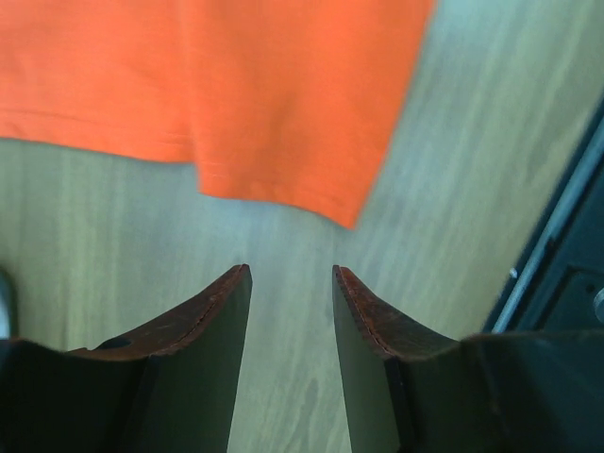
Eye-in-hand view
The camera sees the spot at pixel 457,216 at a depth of 23.0 cm.
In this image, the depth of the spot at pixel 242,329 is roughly 12.8 cm.
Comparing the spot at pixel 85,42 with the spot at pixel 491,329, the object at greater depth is the spot at pixel 491,329.
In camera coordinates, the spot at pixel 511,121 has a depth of 21.0 cm.
